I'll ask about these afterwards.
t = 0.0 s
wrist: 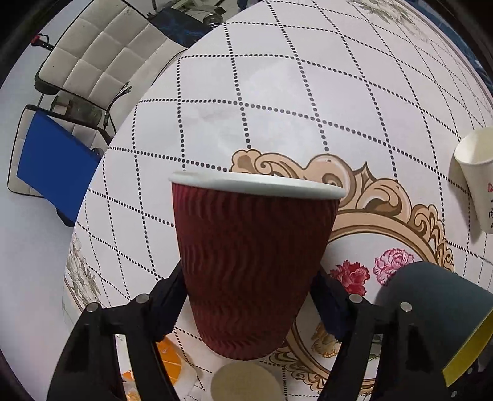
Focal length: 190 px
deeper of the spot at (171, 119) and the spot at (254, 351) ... The spot at (171, 119).
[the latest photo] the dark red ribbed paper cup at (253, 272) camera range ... 68 mm.
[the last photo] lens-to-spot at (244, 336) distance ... 82 mm.
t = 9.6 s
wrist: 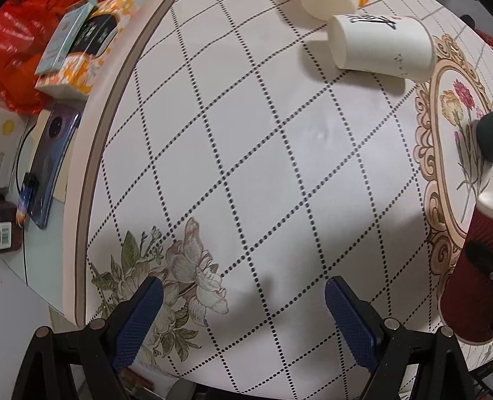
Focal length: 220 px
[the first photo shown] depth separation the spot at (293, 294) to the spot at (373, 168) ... 40 mm.
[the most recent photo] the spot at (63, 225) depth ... 185 mm.
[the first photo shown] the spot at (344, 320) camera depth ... 63 mm.
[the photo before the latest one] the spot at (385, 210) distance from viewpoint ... 119 mm.
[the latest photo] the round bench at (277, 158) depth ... 169 mm.
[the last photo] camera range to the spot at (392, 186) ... 161 mm.
